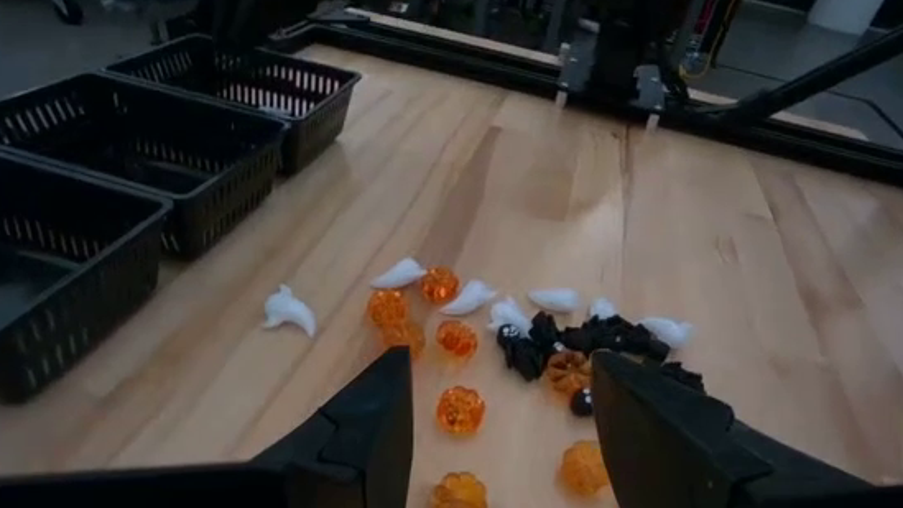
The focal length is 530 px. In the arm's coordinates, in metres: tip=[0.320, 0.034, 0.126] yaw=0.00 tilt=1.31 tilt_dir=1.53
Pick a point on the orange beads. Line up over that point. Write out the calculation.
Orange beads: pixel (461, 411)
Where the gripper would land: below the image
Offset right in the image ≈ 0.001 m
Offset up in the image ≈ 0.090 m
Image right, in the arm's axes = (cos(yaw), sin(yaw)) = (cos(0.00), sin(0.00)) = (1.000, 0.000)
Image up, in the arm's axes = (-sin(yaw), cos(yaw)) = (0.000, 1.000)
Move = offset right · image right + offset up · image up = 0.001 · (1.000, 0.000) + 0.090 · (0.000, 1.000) = (0.001, 0.090) m
Target = tip + move = (0.320, 0.034) + (0.001, 0.090) = (0.321, 0.124) m
Distance to move = √(0.001² + 0.090²) = 0.090 m
Lined up already (within 0.02 m)? 0.090 ≥ 0.02, so no
